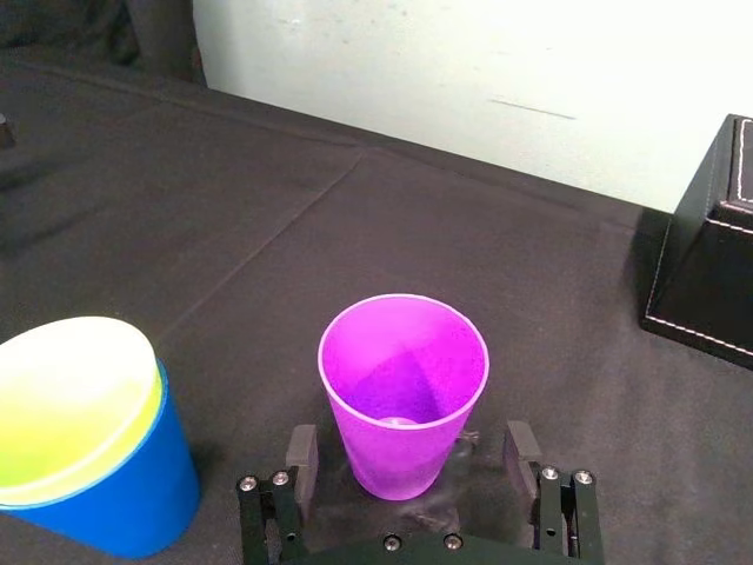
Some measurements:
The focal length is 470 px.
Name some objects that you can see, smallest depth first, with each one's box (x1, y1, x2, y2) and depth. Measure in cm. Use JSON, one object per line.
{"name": "blue cup", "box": [0, 363, 199, 558], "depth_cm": 16.6}
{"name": "yellow cup", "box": [0, 317, 162, 507], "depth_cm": 17.0}
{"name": "purple plastic cup", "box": [319, 294, 489, 500], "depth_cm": 22.3}
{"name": "black leather box", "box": [641, 115, 753, 368], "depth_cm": 26.0}

